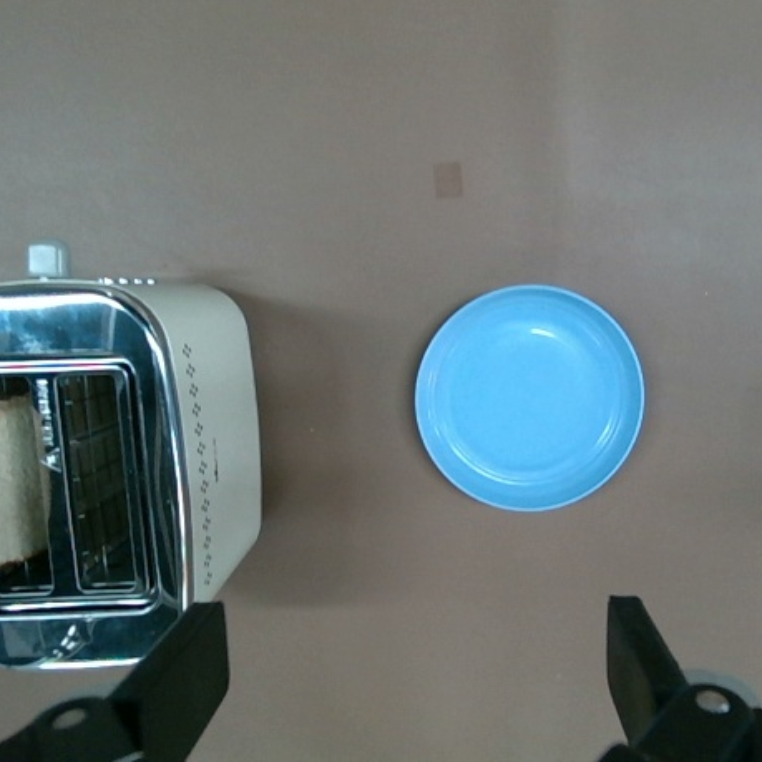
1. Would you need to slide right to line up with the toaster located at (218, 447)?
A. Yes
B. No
B.
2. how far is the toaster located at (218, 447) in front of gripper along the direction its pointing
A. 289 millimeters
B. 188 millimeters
A.
